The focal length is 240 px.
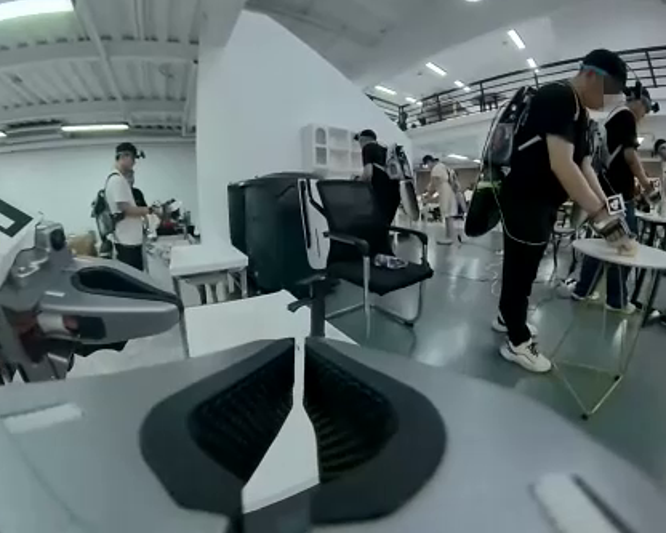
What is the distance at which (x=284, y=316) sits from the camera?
82.5 centimetres

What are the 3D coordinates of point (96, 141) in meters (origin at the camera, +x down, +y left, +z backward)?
(-2.254, 4.571, -3.003)

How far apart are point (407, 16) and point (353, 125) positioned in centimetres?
410.1

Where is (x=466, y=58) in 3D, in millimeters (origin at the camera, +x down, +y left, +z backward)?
(-5445, -3897, -4809)

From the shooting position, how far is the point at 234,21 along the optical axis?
3.943 feet

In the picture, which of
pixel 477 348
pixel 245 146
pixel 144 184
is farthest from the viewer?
pixel 144 184

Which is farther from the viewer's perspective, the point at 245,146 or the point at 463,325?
the point at 245,146

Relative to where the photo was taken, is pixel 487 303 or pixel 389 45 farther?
pixel 389 45

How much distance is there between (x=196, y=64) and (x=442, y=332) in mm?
3388

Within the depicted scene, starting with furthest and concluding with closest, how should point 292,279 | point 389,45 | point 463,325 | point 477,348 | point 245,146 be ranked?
point 389,45 → point 245,146 → point 292,279 → point 463,325 → point 477,348

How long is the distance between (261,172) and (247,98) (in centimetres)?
93.7

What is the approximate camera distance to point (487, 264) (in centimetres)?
277.9

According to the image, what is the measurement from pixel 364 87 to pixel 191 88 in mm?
6403

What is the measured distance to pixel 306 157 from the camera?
305.3cm

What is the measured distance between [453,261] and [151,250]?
11.121 feet

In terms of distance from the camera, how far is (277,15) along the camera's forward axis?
12.396 ft

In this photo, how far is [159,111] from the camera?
9.146ft

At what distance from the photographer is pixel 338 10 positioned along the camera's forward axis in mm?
3854

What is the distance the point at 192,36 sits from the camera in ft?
4.891

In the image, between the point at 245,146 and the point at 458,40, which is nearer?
the point at 245,146

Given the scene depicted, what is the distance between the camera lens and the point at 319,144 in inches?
118.56

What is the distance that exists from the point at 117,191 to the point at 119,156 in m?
0.390

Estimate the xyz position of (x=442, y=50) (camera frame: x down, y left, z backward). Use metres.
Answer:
(-5.298, -3.009, -4.498)
